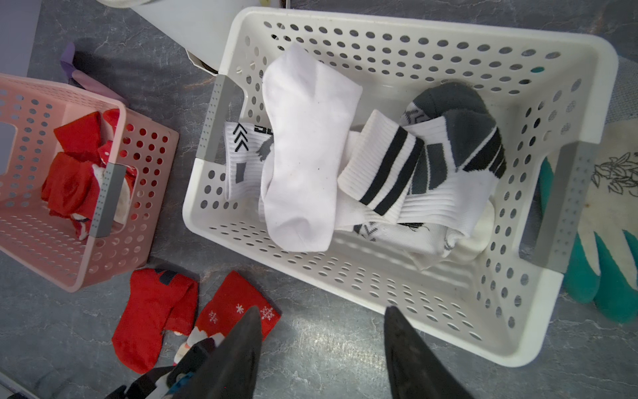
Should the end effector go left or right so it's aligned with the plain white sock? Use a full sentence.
Relative to the end effector, the plain white sock falls on the left.
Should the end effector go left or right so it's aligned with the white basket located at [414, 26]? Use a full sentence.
Relative to the end effector, the white basket falls on the right.
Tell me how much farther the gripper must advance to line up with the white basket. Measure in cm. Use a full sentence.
The fingertips would draw level with the white basket after a forward move of 14.6 centimetres.
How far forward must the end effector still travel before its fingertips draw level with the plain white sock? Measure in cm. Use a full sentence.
To be level with the plain white sock, the gripper must still advance 13.3 centimetres.
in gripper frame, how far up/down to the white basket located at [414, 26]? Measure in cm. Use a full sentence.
In the gripper's frame, the vertical correction needed to align with the white basket located at [414, 26] is 11.9 centimetres up.
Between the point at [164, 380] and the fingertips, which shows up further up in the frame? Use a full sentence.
In the frame, the fingertips appear further up.
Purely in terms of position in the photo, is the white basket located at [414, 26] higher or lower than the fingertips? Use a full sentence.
In the photo, the white basket located at [414, 26] appears higher than the fingertips.
